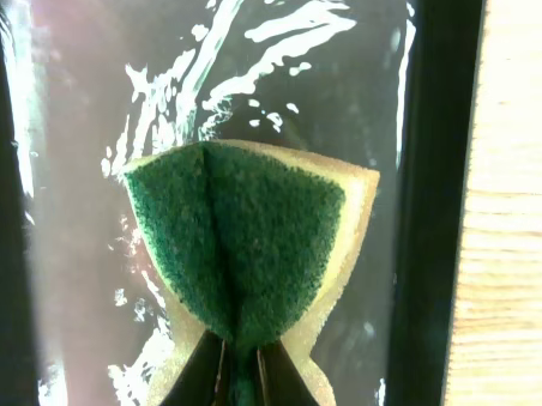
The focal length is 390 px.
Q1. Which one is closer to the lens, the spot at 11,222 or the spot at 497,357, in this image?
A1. the spot at 11,222

